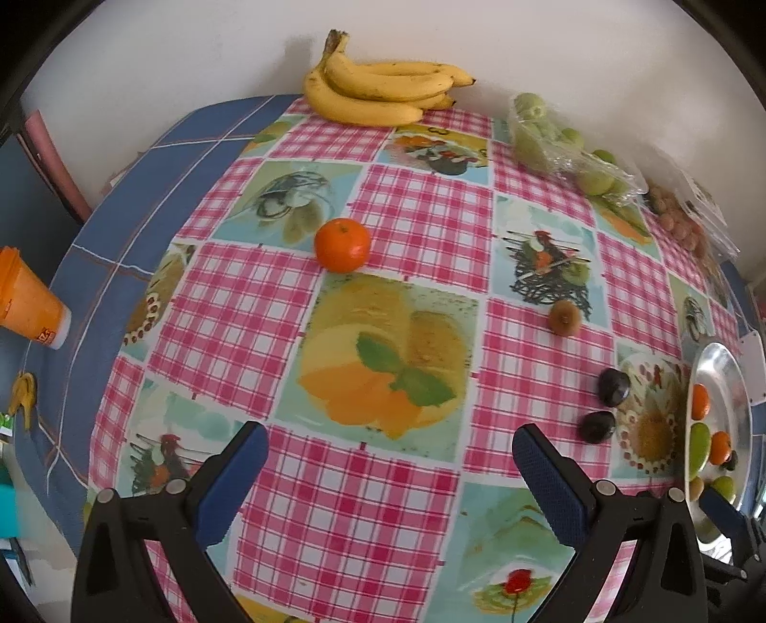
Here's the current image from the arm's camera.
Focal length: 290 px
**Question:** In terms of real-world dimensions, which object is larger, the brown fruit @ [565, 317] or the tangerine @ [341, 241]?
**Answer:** tangerine

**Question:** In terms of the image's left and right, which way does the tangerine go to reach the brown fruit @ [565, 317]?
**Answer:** right

